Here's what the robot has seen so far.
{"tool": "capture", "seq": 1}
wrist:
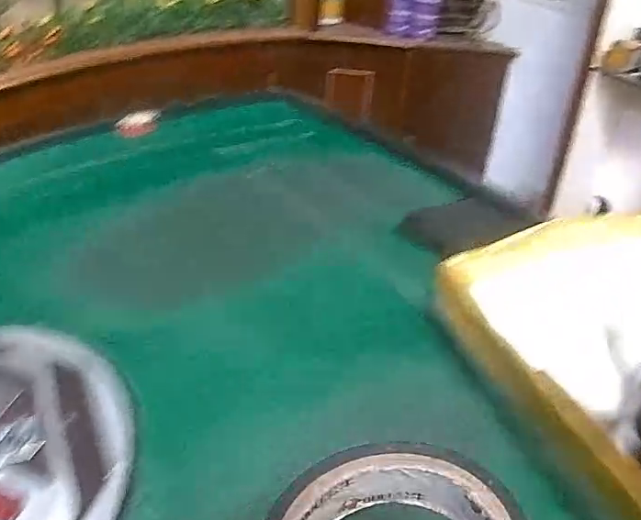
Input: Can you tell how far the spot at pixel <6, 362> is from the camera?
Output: It's roughly 261 mm from the lens.
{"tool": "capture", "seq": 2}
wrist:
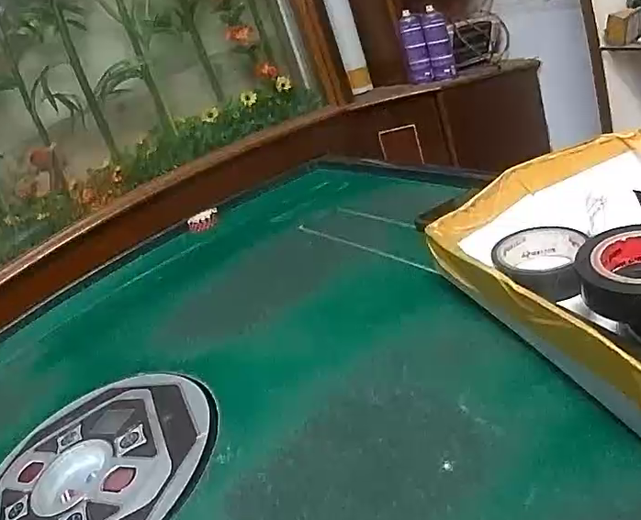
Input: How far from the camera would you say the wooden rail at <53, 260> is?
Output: Roughly 1229 mm from the viewpoint.
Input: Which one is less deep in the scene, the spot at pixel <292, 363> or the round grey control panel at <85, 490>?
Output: That would be the round grey control panel at <85, 490>.
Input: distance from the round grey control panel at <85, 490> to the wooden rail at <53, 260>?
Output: That's roughly 1078 mm.
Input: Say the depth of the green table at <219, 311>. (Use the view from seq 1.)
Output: About 302 mm.
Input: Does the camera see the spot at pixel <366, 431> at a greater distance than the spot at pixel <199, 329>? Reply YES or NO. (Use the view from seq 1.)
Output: NO
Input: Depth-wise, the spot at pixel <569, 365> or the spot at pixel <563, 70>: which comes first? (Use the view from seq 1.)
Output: The spot at pixel <569, 365> is in front.
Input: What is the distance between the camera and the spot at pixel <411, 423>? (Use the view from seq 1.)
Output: Roughly 236 mm from the viewpoint.
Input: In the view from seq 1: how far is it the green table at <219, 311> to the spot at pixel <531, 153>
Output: I'd say 1502 mm.
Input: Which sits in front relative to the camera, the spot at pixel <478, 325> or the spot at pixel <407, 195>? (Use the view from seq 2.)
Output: The spot at pixel <478, 325>.
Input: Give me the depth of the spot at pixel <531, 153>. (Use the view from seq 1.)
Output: It's about 1598 mm away.
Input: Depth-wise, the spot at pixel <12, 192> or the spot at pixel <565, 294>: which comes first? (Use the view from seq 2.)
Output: The spot at pixel <565, 294>, it seems.
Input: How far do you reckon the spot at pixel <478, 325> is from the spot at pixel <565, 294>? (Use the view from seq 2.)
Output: About 52 mm.
